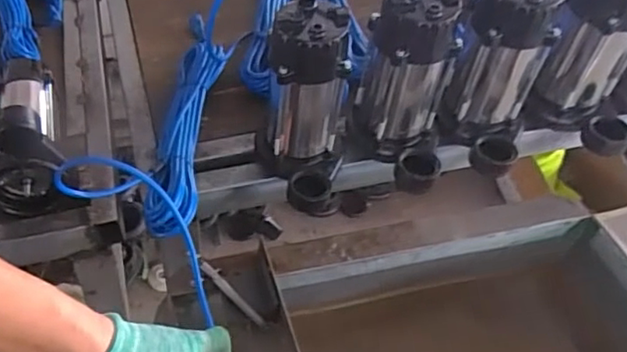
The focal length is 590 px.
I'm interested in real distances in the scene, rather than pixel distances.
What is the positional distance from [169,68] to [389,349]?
0.53 meters

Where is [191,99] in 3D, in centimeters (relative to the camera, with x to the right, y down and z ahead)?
(-17.8, -11.1, 82.6)

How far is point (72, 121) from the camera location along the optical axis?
0.83 meters

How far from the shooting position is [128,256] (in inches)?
60.58

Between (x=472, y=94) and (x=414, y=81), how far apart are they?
0.262 ft

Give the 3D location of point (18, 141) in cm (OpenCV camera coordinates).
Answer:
(-34.5, -4.0, 63.8)

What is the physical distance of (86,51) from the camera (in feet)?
3.12

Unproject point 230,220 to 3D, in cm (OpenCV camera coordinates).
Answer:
(-24.7, 12.6, 167.8)

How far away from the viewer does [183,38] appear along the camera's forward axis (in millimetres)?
997

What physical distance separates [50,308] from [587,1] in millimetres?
709

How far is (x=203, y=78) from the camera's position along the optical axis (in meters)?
0.87

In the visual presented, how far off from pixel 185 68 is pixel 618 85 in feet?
2.04

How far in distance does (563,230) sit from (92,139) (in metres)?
0.65

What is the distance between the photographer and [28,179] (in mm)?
707

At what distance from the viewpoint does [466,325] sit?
84.7 cm

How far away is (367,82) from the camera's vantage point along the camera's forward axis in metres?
0.85

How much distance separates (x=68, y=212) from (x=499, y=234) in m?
0.55

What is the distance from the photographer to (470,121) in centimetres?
87.0

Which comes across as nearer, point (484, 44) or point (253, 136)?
point (484, 44)
